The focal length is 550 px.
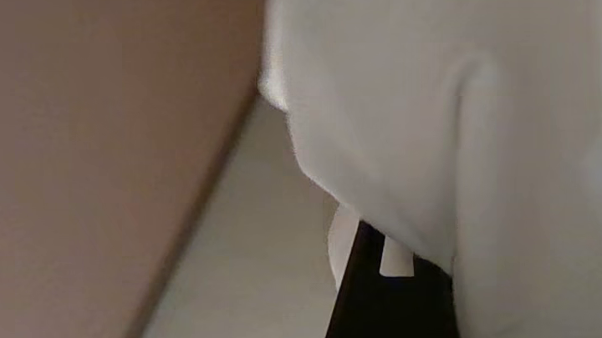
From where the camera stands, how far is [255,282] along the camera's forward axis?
46.61 inches

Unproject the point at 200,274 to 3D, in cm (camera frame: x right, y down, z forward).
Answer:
(-21.0, 22.8, 125.3)

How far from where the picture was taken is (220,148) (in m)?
1.242

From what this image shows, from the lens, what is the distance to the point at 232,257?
1223mm

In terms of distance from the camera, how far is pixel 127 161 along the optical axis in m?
1.081

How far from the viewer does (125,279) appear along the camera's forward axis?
1.216 m

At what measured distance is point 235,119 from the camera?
1.236 meters

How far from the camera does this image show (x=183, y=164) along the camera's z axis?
46.71 inches

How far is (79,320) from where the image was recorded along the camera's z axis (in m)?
1.168

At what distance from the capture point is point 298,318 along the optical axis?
3.665ft
